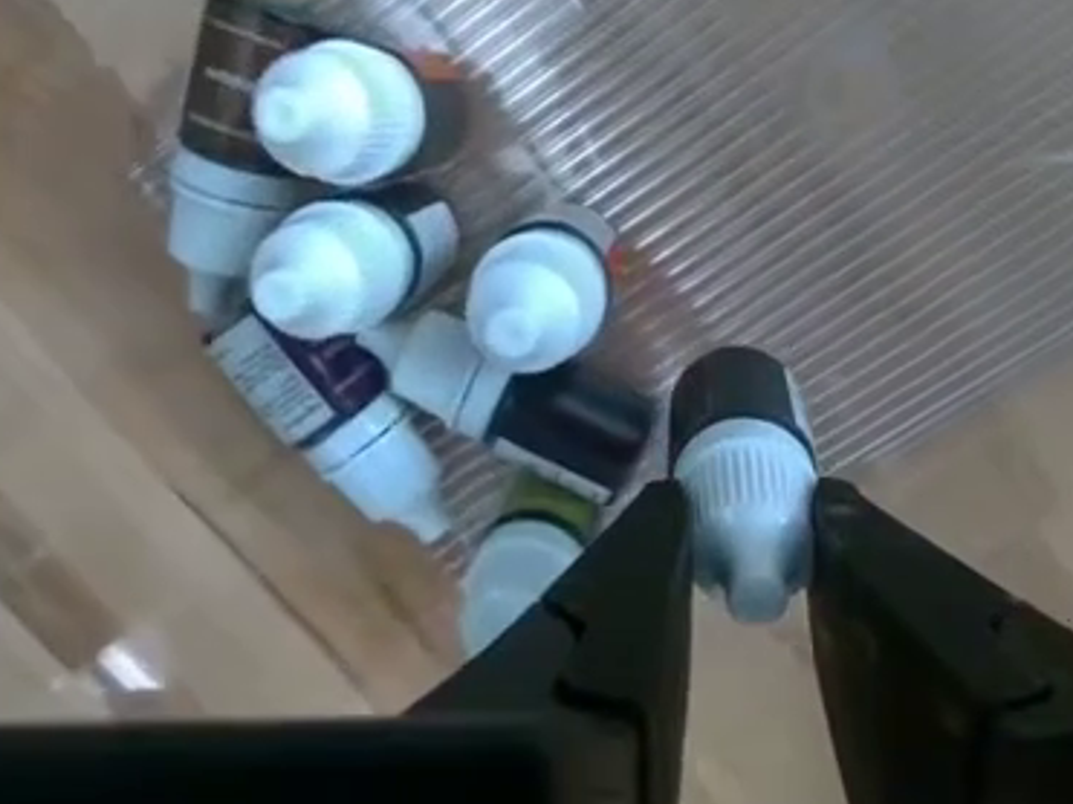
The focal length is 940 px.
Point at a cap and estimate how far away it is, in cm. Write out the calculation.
Location: (339, 105)
Endpoints: (257, 83), (422, 138)
Size in the image = √((422 - 257)² + (138 - 83)²) = 174 px
Real size ≈ 2.0 cm
Distance = focal length · real size / size in the image = 940 · 2.0 / 174 = 10.8 cm
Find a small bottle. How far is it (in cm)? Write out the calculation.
Location: (351, 264)
Endpoints: (340, 199), (368, 326)
Size in the image = √((368 - 340)² + (326 - 199)²) = 130 px
Real size ≈ 1.7 cm
Distance = focal length · real size / size in the image = 940 · 1.7 / 130 = 12.3 cm
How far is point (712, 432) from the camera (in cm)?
11.2
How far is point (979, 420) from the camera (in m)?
0.164
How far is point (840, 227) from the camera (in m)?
0.155
